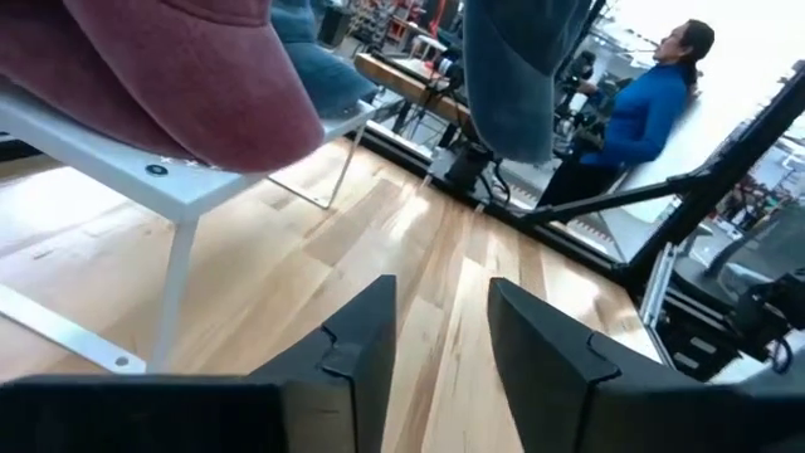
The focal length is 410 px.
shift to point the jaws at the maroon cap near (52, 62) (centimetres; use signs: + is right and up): [-16, +6]
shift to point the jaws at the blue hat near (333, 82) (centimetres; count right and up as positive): [-7, +6]
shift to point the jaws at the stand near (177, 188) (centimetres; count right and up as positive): [-11, +1]
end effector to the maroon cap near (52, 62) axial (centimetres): 9
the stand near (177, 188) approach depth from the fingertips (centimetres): 8
